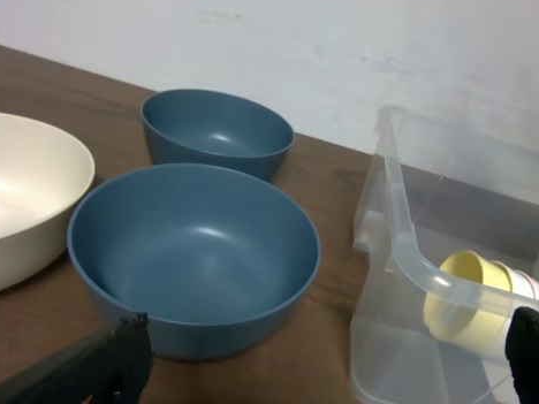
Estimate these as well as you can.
Prompt: Euclidean distance, fingertips → the yellow bowl at <469, 327> (inches)? Round it. Answer in JSON.
Response: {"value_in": 5}

Prompt: Euclidean distance, fingertips → the blue bowl at <195, 250> (inches)? Round it. Answer in JSON.
Response: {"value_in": 10}

Prompt: Euclidean distance, fingertips → the container at <465, 192> (inches)? Round it. Answer in JSON.
Response: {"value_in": 15}

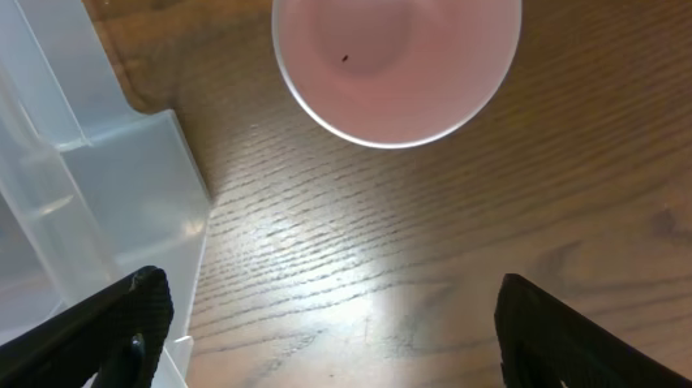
Prompt: Euclidean distance, fingertips → the container at <63, 201> (inches)? Round it. Answer in JSON.
Response: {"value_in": 8}

Prompt: Euclidean distance, fingertips → the pink cup at <399, 1> (inches)? Round it. Answer in JSON.
Response: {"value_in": 6}

